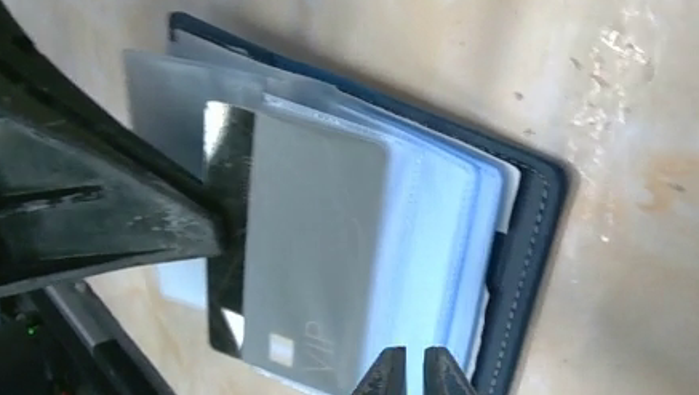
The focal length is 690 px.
The range from the camera to the surface at (x=152, y=317) is 35.4 centimetres.
A string stretched from the surface at (x=437, y=8) to the surface at (x=467, y=51) would measure 1.5 centimetres.
Seen from the camera, the surface at (x=437, y=8) lies further off than the surface at (x=615, y=138) by about 3.4 centimetres.
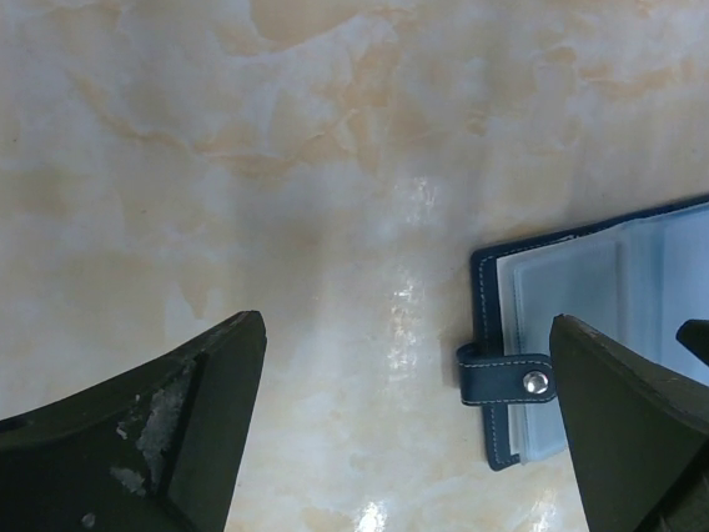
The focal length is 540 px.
The range from the camera to the surface at (x=335, y=275) is 20.1 centimetres.
A string stretched from the surface at (x=708, y=372) to the surface at (x=518, y=400) would measure 11.7 centimetres.
